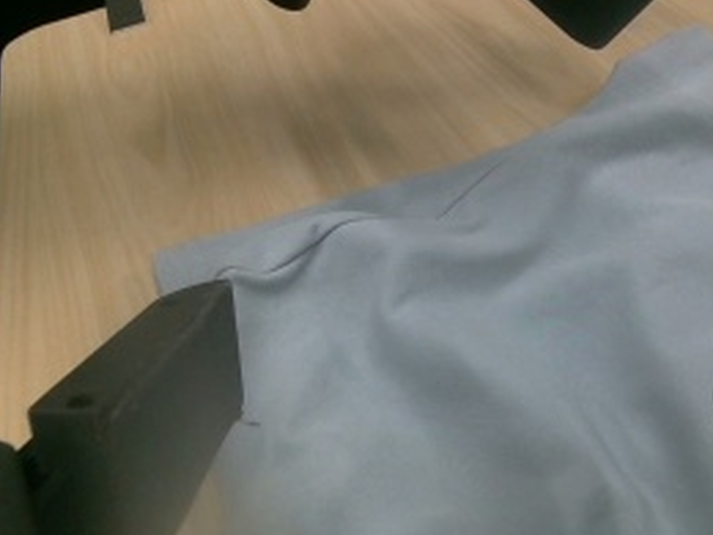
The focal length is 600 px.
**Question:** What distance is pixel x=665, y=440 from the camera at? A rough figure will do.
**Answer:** about 15 cm

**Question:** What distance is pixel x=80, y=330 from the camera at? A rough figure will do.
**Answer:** about 22 cm

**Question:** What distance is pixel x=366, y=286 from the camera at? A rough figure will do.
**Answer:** about 20 cm

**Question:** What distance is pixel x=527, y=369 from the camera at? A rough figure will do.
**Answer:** about 17 cm

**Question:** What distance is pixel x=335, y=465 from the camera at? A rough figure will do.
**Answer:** about 16 cm

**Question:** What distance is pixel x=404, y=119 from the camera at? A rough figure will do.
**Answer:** about 26 cm

